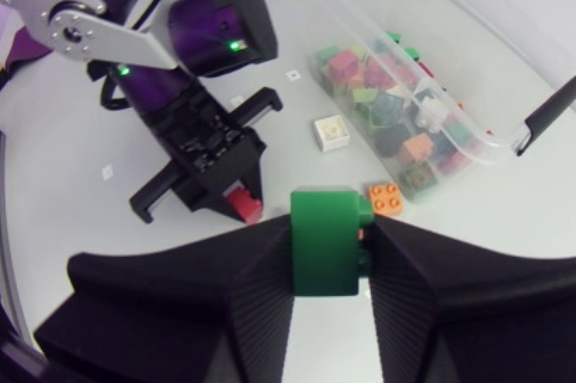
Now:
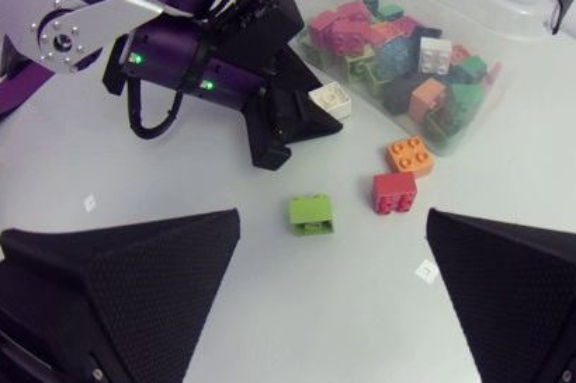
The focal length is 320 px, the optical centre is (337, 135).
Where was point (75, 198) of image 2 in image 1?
[93, 162]
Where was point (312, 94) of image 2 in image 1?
[317, 124]
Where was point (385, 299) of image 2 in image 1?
[335, 308]
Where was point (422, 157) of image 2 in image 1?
[394, 203]
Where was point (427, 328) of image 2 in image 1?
[362, 339]
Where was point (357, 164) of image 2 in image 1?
hidden
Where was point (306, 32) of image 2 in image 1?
[326, 64]
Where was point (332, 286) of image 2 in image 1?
hidden
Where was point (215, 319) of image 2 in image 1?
hidden
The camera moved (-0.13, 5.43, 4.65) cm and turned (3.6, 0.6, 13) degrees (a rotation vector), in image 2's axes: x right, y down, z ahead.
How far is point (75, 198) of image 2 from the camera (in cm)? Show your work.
In image 1: (93, 162)
Lens distortion: too large to triangulate
Depth ~ 27.3 cm
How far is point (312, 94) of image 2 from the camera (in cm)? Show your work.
In image 1: (317, 124)
Lens distortion: small
With the camera's turn undone = (317, 124) rotated by (-3.6, -0.6, -13) degrees = (314, 149)
Disparity in y = 149 - 94 = 55 px
Pixels from centre = 149 - 135 = 14 px
Depth = (focal length * move down - pixels from centre * move ahead) / disparity = (320 * 5.43 - 14 * 4.65) / 55 = (1737.6 - 65.1) / 55 = 1672.5 / 55 = 30.4 cm
